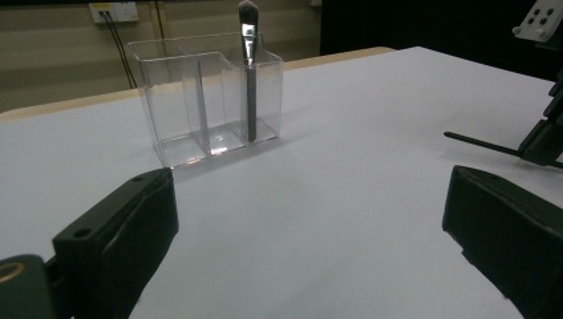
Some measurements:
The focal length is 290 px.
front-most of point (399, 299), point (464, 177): point (464, 177)
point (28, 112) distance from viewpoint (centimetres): 42.2
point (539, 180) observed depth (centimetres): 27.5
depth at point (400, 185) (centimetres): 26.2
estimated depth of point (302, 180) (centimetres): 26.3
